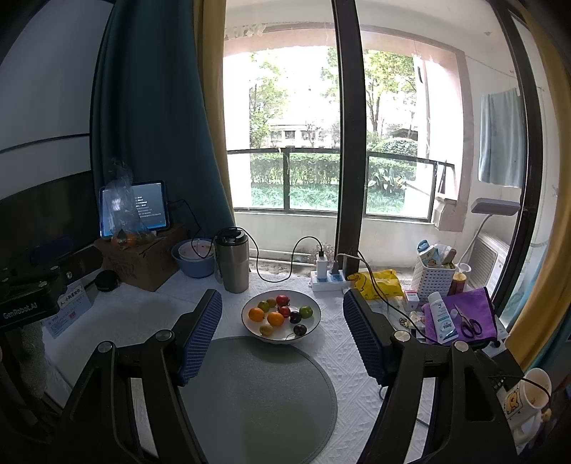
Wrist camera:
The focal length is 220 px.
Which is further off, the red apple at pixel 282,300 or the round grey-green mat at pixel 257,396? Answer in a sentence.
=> Depth comparison of the red apple at pixel 282,300 and the round grey-green mat at pixel 257,396: the farther is the red apple.
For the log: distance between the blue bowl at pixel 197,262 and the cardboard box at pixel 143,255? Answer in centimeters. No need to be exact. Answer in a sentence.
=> The real-world distance between the blue bowl at pixel 197,262 and the cardboard box at pixel 143,255 is approximately 16 centimetres.
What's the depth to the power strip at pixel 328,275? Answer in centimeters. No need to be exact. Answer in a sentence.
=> The z-distance from the camera to the power strip at pixel 328,275 is 61 centimetres.
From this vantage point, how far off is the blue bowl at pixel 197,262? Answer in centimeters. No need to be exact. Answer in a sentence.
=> From the lens, the blue bowl at pixel 197,262 is about 58 centimetres away.
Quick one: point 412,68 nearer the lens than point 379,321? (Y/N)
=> N
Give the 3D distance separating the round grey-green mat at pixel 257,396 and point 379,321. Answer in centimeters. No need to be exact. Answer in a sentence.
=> The straight-line distance between the round grey-green mat at pixel 257,396 and point 379,321 is 32 centimetres.
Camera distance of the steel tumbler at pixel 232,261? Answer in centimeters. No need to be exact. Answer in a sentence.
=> The picture puts the steel tumbler at pixel 232,261 at a depth of 54 centimetres.
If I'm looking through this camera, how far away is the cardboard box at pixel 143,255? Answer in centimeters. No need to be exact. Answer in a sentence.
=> The distance between the lens and the cardboard box at pixel 143,255 is 49 centimetres.
